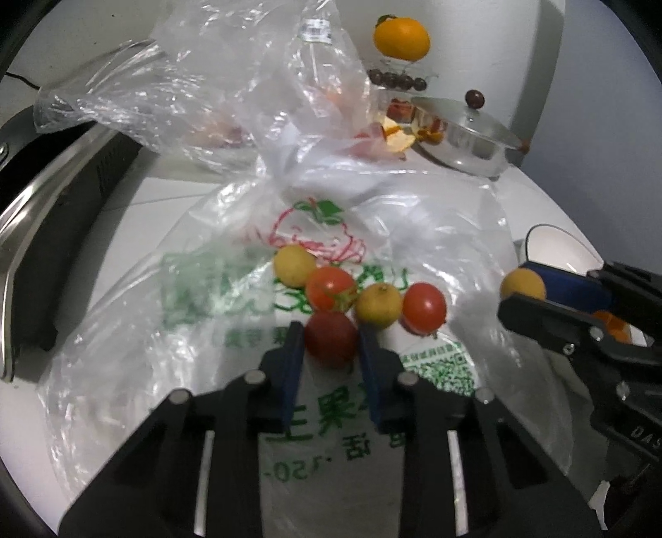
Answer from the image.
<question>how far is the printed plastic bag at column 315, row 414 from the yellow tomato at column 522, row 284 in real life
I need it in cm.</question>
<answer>11.6 cm.</answer>
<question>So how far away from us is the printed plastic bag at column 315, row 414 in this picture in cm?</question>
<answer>10.8 cm.</answer>
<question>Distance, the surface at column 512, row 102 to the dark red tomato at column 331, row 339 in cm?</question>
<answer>90.3 cm.</answer>
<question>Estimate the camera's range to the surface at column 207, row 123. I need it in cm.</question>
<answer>18.1 cm.</answer>
